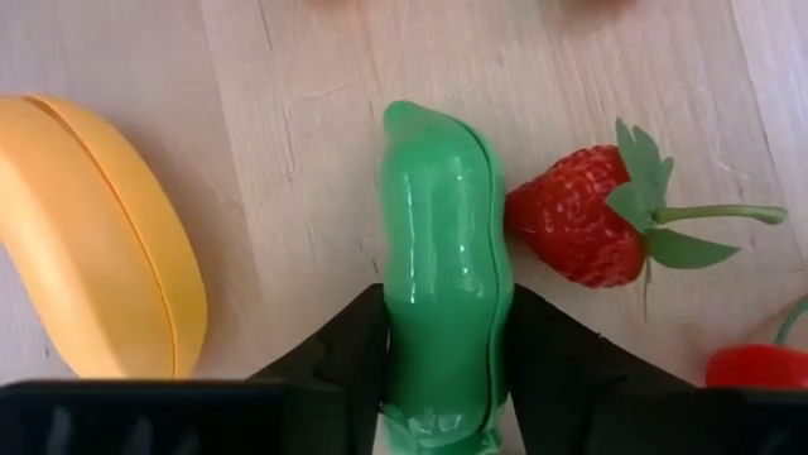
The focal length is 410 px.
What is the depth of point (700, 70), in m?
0.096
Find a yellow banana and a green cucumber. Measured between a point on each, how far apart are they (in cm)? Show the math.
Yellow banana: pixel (102, 240), depth ≈ 8.4 cm
Green cucumber: pixel (442, 267), depth ≈ 8.3 cm
Gap across the image ≈ 7.1 cm
Depth gap = 8.4 − 8.3 = 0.1 cm
Straight-line distance = √(gap across the image² + depth gap²) = √(7.1² + 0.1²) = 7.1 cm
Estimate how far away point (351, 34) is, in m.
0.105
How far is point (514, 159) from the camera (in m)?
0.101
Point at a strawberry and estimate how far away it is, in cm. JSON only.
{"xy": [575, 228], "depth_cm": 8.0}
